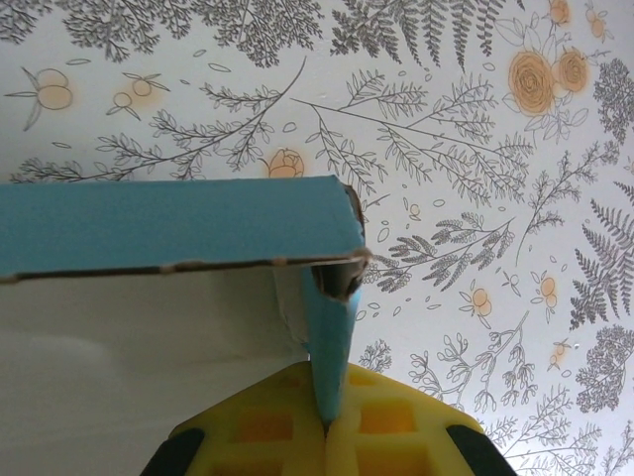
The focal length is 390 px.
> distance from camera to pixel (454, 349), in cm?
21.6 cm
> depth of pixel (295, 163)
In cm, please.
18.0 cm
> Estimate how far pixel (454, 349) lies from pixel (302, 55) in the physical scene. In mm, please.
174 mm
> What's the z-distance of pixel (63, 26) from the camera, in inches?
5.7 in
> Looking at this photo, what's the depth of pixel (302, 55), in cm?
18.1 cm
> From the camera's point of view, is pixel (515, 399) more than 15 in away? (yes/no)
No
